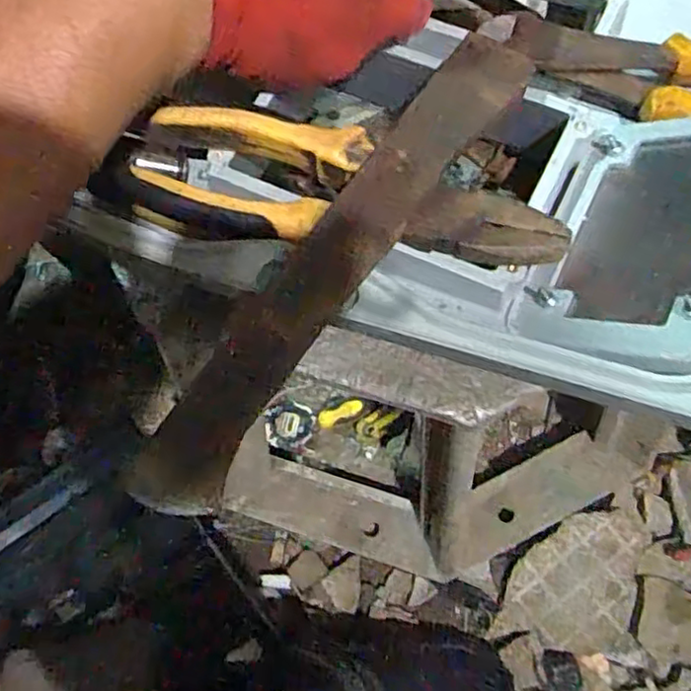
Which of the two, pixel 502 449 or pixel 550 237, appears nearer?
pixel 550 237

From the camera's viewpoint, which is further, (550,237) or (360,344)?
(360,344)

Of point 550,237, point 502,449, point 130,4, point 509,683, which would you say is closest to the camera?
point 130,4

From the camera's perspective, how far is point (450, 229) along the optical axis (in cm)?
25.5

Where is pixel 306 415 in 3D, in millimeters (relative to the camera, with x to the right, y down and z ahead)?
(-39, 69, 671)

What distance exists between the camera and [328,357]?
306mm

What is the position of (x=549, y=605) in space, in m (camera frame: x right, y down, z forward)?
(0.173, 0.221, 0.573)

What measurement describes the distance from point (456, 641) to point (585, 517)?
0.512 feet

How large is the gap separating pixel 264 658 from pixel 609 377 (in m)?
0.431

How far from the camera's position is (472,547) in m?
0.593

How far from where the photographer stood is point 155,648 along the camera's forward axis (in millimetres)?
535

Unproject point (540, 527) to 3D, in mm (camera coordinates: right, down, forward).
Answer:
(175, 163, 605)

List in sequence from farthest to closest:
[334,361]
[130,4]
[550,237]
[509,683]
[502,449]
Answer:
[502,449] > [509,683] > [334,361] > [550,237] > [130,4]

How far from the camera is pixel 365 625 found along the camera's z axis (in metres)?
0.582

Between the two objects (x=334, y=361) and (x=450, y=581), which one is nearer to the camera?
(x=334, y=361)

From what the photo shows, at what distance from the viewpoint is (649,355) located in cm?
23.0

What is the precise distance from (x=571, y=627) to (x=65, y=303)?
0.504 m

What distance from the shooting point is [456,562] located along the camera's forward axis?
0.589 meters

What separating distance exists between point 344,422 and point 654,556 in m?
0.303

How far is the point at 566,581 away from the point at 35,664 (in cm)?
43.1

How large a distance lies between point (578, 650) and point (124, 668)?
1.208ft

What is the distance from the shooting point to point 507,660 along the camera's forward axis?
575mm

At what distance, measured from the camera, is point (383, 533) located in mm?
602
